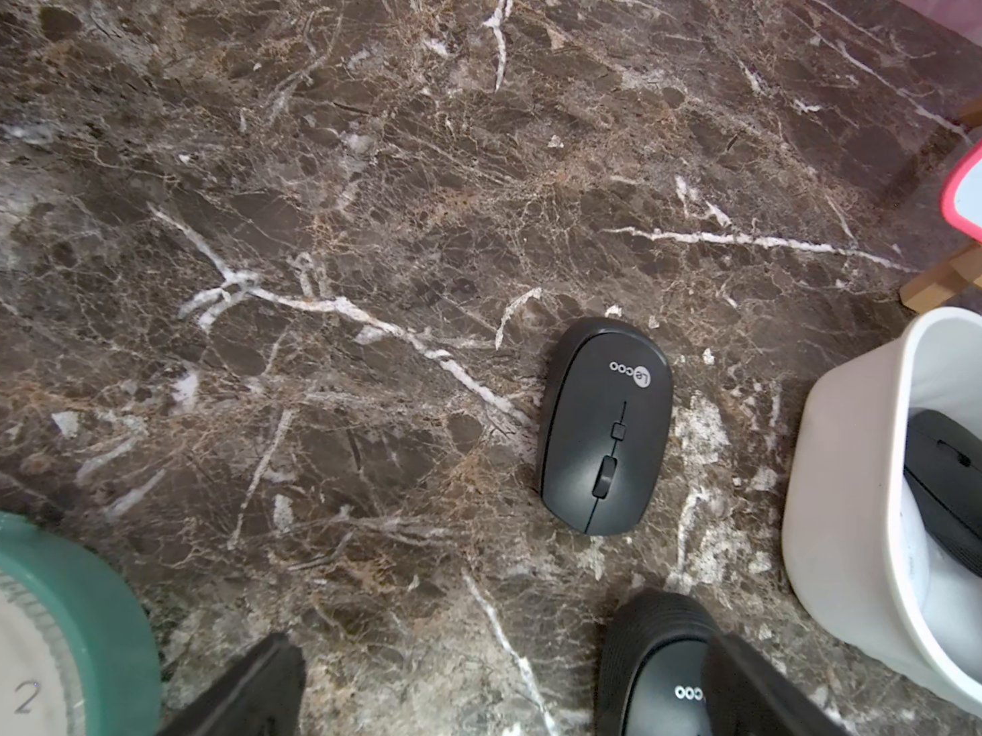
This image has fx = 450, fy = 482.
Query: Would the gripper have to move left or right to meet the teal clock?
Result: Left
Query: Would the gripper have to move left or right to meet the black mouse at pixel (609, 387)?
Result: Right
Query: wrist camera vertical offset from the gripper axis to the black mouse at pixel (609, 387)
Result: 0.4 centimeters up
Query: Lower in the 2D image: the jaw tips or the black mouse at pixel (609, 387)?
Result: The jaw tips
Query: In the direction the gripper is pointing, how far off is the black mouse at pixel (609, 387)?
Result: 11.7 centimeters
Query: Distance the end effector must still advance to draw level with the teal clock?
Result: 1.9 centimeters
